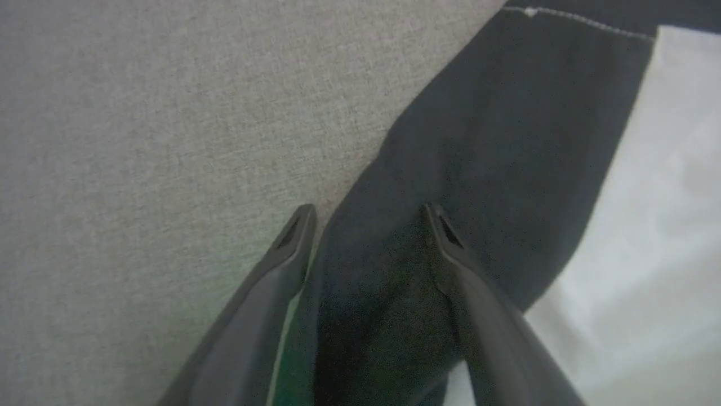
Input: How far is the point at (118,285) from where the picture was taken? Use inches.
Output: 4.8 in.
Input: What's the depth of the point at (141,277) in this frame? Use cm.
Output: 12.0 cm.
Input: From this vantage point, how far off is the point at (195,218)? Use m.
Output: 0.118 m.
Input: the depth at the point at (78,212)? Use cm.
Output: 13.0 cm.
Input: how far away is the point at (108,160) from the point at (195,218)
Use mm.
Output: 58 mm.
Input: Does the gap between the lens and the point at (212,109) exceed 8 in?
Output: No.
